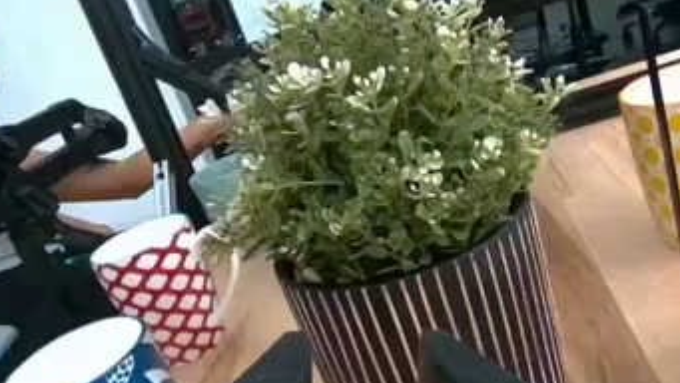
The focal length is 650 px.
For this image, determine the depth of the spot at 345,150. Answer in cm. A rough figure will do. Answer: 26 centimeters.
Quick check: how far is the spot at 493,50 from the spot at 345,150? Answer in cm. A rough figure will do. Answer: 8 centimeters.
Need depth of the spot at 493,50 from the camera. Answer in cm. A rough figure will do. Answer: 28 centimeters.
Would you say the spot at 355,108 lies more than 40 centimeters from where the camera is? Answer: No.
